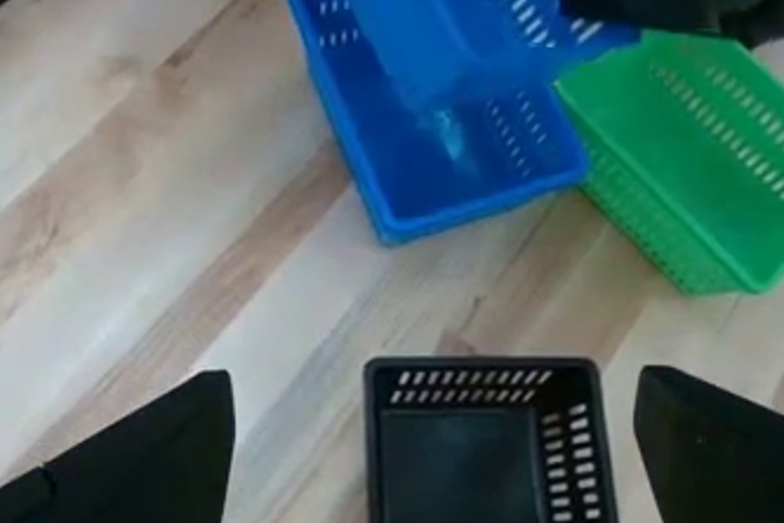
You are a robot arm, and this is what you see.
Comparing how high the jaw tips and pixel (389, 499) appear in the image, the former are higher.
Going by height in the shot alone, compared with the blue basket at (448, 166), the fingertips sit lower.
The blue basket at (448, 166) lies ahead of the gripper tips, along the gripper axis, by 0.33 m.
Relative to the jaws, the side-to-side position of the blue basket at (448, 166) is 0.04 m to the right.
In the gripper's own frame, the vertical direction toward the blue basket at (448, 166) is down.
